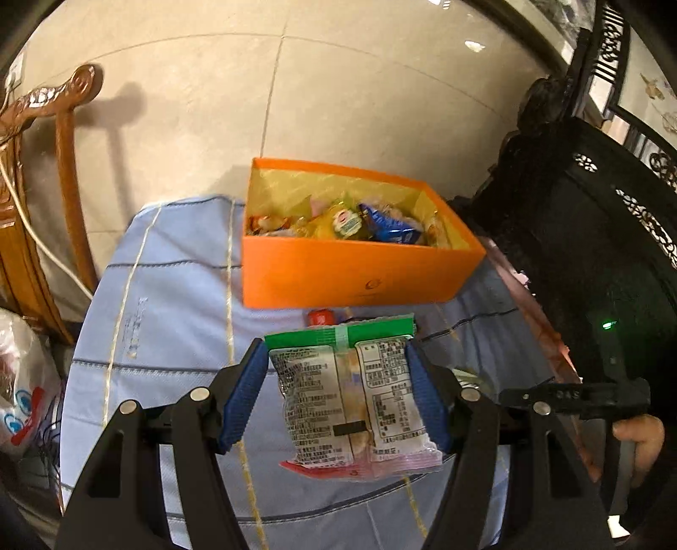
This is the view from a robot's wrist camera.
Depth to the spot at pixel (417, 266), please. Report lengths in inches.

12.5 inches.

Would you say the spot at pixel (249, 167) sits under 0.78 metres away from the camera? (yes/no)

Yes.

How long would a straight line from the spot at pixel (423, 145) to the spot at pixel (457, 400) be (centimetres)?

It comes to 51.1 centimetres.

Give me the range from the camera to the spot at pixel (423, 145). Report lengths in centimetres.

The depth is 45.2 centimetres.

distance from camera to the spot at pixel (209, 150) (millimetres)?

Roughly 382 millimetres from the viewpoint.

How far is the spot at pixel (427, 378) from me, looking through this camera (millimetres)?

It's roughly 81 millimetres from the lens.

